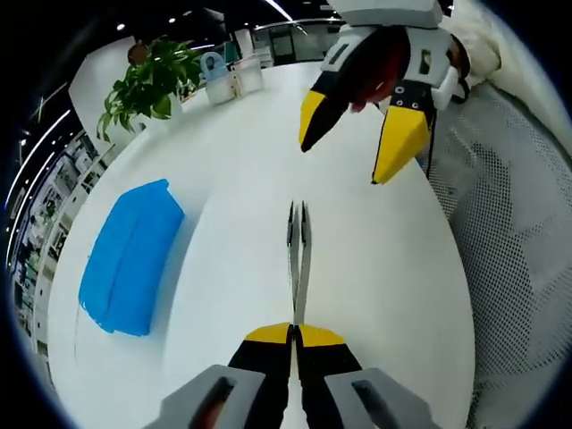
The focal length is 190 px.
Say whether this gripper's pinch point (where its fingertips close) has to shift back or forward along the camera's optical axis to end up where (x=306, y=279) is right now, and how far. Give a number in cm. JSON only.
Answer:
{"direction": "forward", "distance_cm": 2.5}

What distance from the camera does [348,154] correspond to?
221 millimetres

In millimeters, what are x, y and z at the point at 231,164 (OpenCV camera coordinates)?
(-90, -90, 246)

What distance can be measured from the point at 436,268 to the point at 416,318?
0.047 metres

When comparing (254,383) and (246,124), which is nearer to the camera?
(254,383)

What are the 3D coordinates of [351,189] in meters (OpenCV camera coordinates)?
(0.058, -0.041, 0.186)

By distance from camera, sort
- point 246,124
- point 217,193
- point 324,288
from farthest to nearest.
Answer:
point 246,124, point 217,193, point 324,288

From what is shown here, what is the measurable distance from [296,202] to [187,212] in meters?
0.137

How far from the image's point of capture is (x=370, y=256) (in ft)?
0.468

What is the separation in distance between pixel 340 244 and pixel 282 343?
3.77 inches

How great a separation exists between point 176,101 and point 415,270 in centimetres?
65.0

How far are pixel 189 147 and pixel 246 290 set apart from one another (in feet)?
1.122

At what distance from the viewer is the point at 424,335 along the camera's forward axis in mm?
98

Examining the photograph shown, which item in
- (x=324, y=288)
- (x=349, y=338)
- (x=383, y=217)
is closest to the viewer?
(x=349, y=338)

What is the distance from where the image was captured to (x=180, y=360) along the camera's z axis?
0.110 metres

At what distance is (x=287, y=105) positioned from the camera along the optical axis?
355mm

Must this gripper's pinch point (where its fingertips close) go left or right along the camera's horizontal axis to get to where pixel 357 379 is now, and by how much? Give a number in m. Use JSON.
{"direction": "right", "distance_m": 0.020}

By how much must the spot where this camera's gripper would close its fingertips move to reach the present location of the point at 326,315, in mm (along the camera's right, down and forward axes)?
(19, 3, 7)

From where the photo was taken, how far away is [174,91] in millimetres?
341

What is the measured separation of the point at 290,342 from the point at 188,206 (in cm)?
20.6

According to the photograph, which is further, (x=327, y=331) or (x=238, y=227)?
(x=238, y=227)

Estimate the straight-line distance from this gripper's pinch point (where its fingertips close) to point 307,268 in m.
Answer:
0.041

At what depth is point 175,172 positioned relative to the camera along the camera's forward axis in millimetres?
274

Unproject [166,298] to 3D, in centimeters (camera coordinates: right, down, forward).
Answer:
(-12.7, 6.8, 14.5)

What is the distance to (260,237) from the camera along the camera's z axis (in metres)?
0.169

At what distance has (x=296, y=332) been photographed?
9.4cm

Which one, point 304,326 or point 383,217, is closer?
point 304,326
